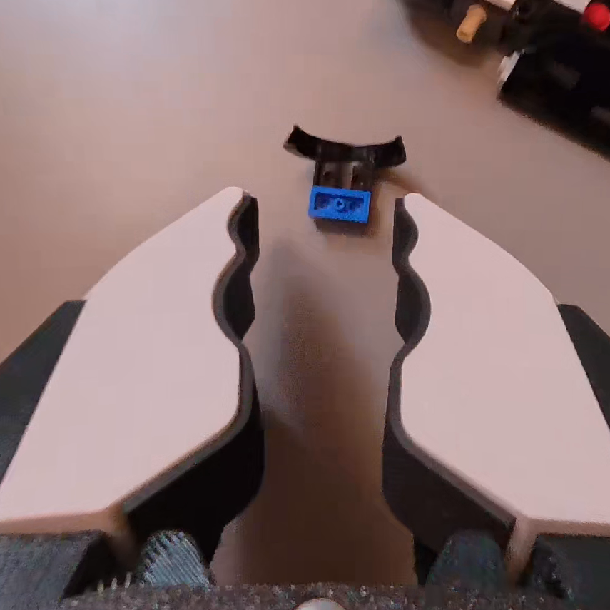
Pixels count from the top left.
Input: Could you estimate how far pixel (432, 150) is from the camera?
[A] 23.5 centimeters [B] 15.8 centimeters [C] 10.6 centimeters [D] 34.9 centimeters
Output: B
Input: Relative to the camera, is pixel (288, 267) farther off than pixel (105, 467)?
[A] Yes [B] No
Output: A
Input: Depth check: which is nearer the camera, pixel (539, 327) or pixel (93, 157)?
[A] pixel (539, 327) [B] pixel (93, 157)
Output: A
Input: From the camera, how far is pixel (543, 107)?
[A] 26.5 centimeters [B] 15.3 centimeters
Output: B
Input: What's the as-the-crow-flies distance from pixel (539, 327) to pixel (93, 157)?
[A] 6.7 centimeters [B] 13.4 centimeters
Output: B
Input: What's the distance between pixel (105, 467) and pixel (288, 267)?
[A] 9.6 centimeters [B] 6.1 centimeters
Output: A
